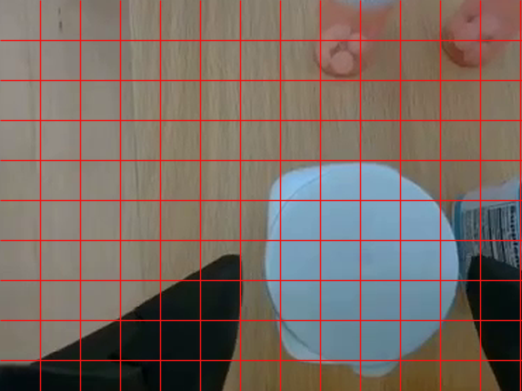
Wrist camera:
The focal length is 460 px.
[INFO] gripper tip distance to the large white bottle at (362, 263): 1.0 in
